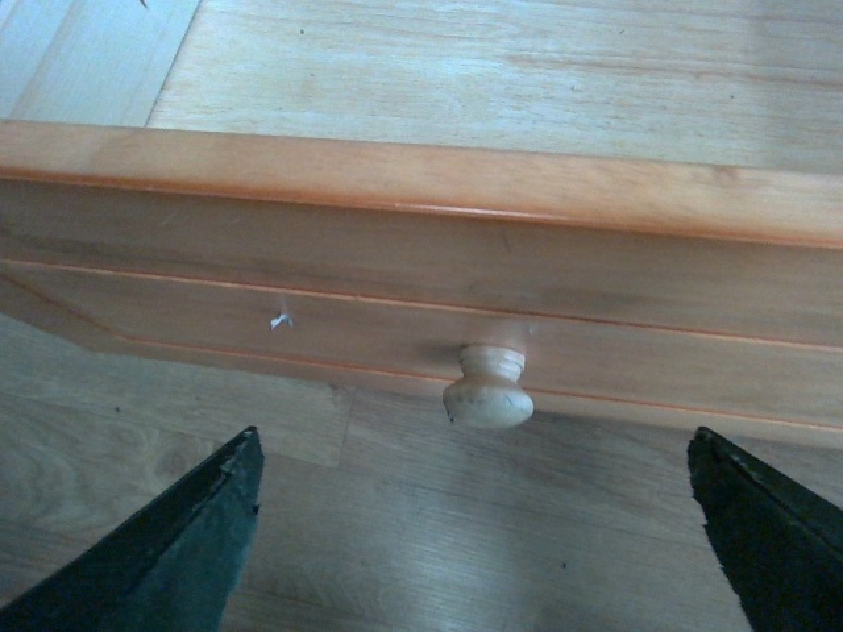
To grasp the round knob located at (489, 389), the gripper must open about 1.9 centimeters.
